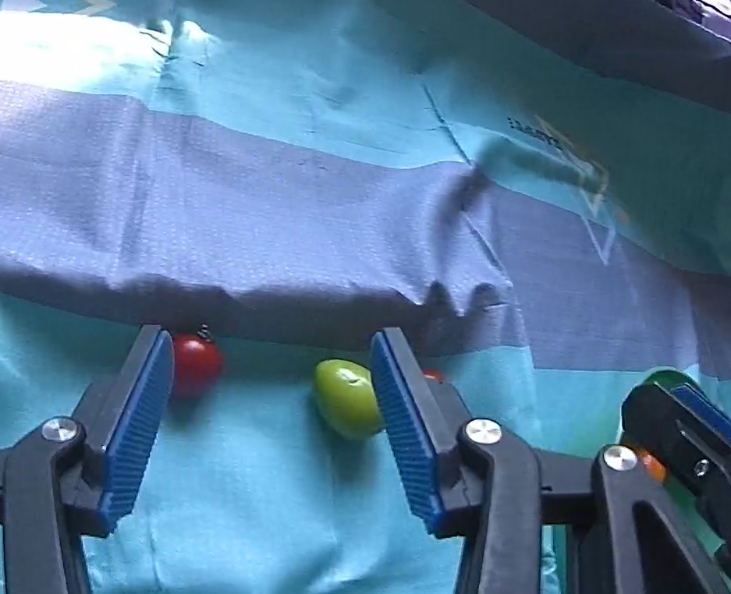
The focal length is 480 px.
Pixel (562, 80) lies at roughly 52.9 centimeters from the camera.
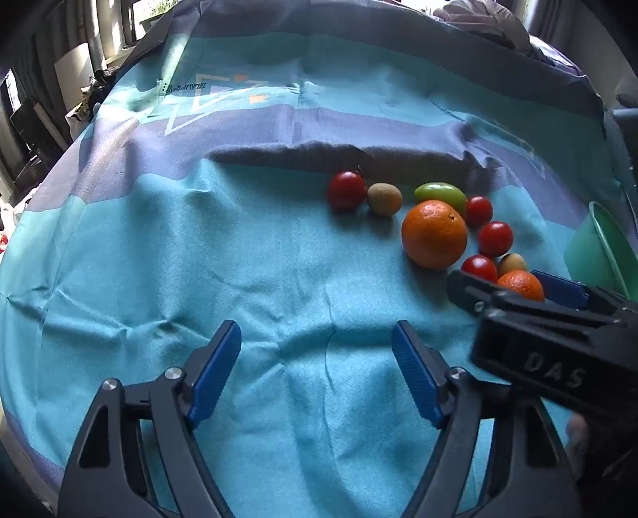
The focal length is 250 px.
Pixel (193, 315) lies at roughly 10.9 centimeters from the camera.
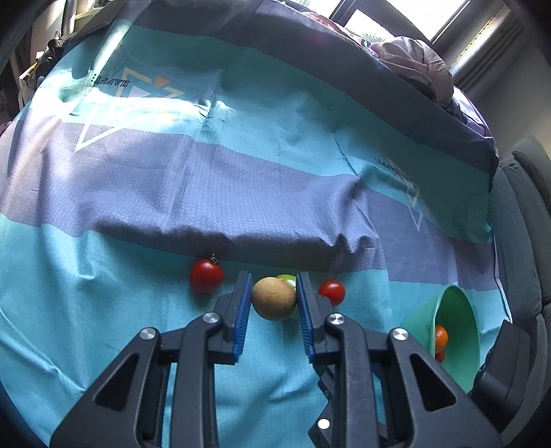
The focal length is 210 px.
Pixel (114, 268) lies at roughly 13.0 centimeters from the camera.
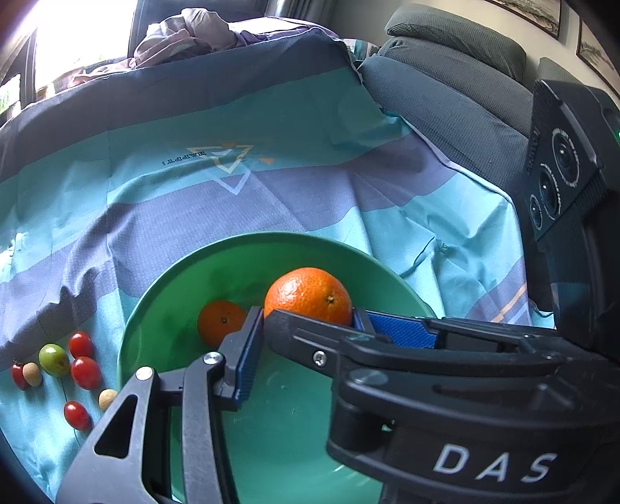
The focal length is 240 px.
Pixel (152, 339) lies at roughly 12.6 centimeters from the camera.
